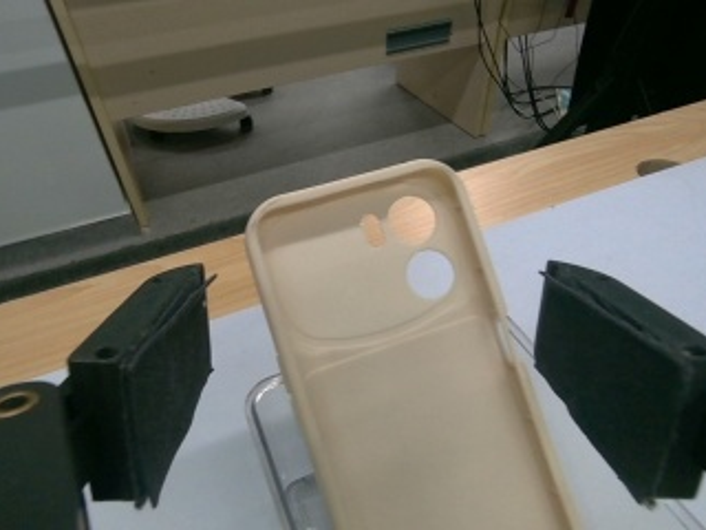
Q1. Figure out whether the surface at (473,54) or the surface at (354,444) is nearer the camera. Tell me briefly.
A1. Should be the surface at (354,444).

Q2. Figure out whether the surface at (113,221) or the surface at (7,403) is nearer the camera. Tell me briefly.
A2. Should be the surface at (7,403).

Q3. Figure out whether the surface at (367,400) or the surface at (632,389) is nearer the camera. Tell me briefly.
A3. Should be the surface at (632,389).

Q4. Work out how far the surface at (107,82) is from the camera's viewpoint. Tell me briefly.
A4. It's 109.4 cm away.

